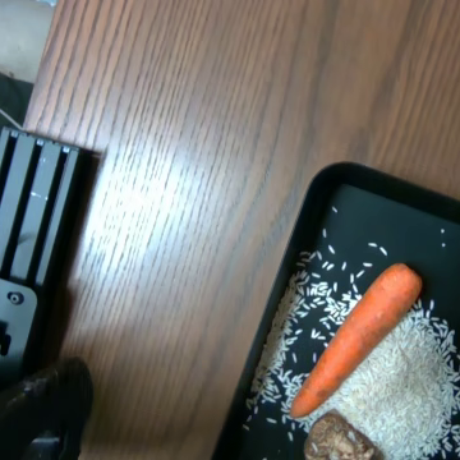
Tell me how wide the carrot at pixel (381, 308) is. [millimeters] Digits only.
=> 26
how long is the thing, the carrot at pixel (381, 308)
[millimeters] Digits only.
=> 136
